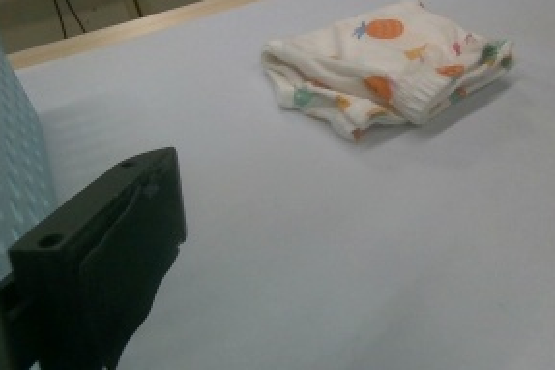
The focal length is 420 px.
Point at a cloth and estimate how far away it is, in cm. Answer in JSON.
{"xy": [379, 68], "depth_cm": 26.2}
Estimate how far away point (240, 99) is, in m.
0.29
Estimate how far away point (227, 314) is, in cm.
17.2
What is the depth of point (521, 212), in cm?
20.5
